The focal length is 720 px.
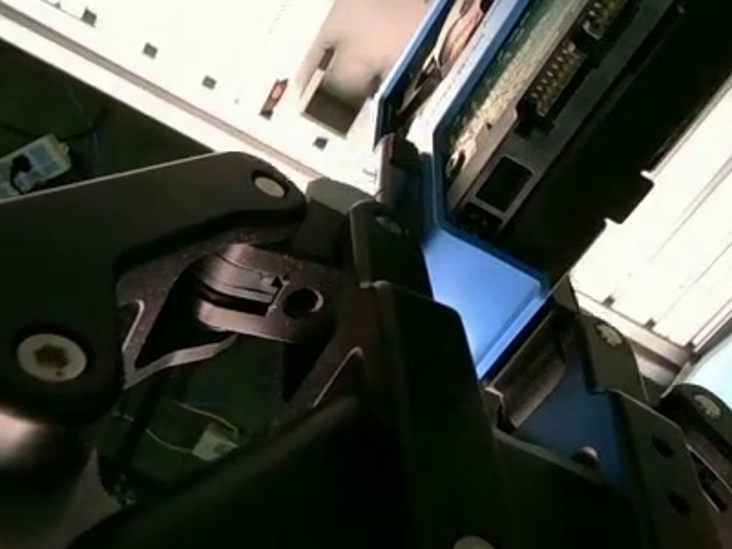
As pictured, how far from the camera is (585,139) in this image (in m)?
0.121

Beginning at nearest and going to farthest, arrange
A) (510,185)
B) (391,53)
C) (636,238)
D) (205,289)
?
(205,289) → (510,185) → (391,53) → (636,238)

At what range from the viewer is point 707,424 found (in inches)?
4.54

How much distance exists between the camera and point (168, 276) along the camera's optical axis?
94 mm

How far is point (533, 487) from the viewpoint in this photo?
8.6 centimetres

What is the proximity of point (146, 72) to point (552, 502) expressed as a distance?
43.2 centimetres

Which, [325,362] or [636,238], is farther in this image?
[636,238]

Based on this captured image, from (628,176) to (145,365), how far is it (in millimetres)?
84

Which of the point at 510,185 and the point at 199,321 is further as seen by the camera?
the point at 510,185

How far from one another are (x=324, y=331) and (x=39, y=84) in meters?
1.379

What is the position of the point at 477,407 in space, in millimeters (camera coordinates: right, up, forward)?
(13, -16, 85)

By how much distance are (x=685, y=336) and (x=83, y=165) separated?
1.182 m

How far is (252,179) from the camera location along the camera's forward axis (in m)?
0.110

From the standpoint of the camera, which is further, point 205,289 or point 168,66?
point 168,66

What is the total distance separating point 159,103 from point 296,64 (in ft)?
0.302

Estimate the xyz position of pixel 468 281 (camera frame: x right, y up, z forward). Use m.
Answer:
(0.019, -0.001, 0.131)

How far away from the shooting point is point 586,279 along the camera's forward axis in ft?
1.674

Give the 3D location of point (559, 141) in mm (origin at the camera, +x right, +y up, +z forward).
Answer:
(33, 23, 123)

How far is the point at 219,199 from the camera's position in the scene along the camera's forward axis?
0.102 metres

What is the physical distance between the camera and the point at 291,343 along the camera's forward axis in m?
0.114

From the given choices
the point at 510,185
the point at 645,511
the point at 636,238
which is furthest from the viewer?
the point at 636,238

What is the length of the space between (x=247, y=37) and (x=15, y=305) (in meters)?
0.399

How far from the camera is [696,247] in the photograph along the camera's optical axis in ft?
1.612
